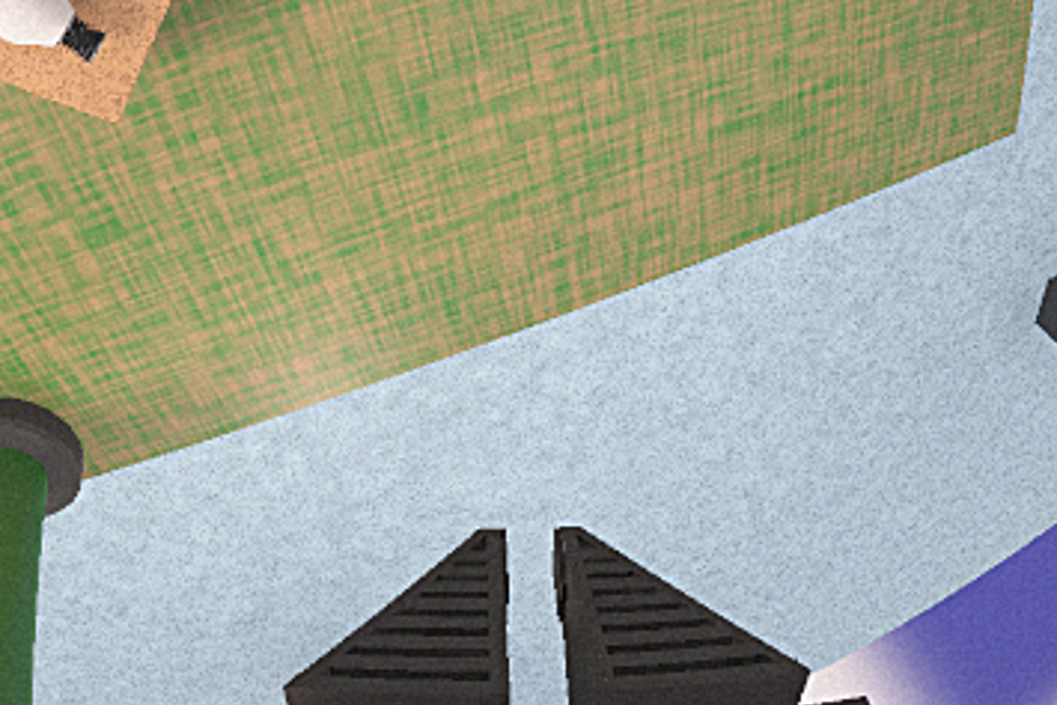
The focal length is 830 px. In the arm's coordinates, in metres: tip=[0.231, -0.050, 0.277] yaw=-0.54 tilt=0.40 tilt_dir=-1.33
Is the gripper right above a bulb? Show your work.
Bulb: pixel (40, 13)
Going straight down, the gripper lands at: (330, 56)
Error right in the picture ≈ -0.103 m
Error up in the picture ≈ 0.065 m
Picture right, in the arm's axes = (cos(yaw), sin(yaw)) = (cos(-0.54), sin(-0.54)) = (0.858, -0.514)
Picture up, in the arm's axes = (-sin(yaw), cos(yaw)) = (0.514, 0.858)
Move = error right × picture right + error up × picture up = -0.103 × (0.858, -0.514) + 0.065 × (0.514, 0.858) = (-0.055, 0.109) m
Target = tip + move = (0.231, -0.050) + (-0.055, 0.109) = (0.176, 0.059) m
Length of the move = √((-0.055)² + 0.109²) = 0.122 m
Lined up (within 0.02 m)? 0.122 ≥ 0.02, so no
